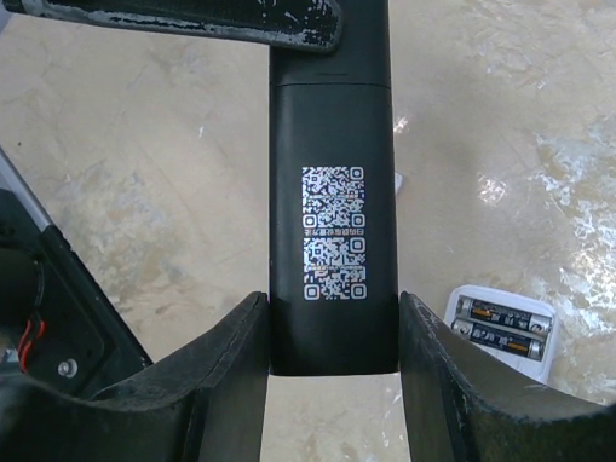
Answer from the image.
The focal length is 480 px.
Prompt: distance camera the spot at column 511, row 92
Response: I'd estimate 26.0 cm.

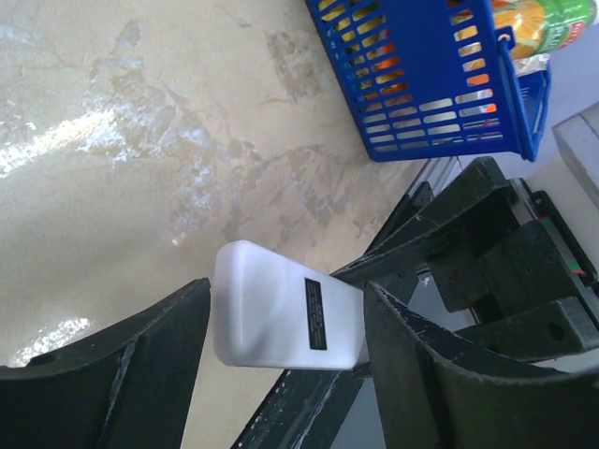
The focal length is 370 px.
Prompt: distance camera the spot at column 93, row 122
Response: I'd estimate 25.6 cm.

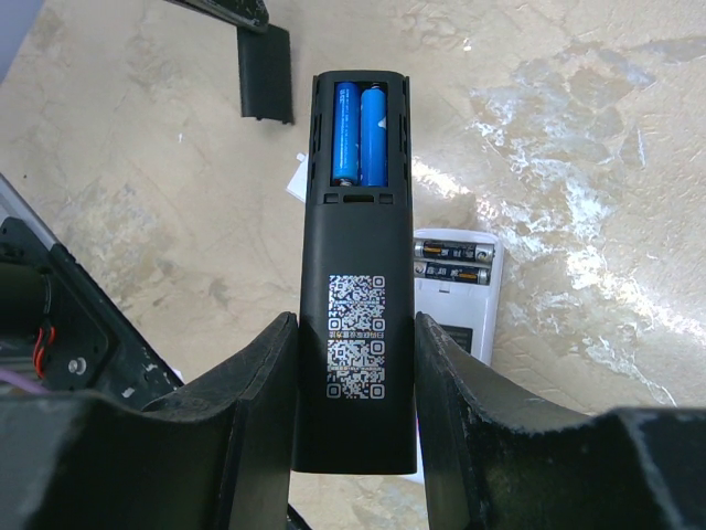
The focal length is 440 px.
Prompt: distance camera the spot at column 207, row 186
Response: I'd estimate 32.7 cm.

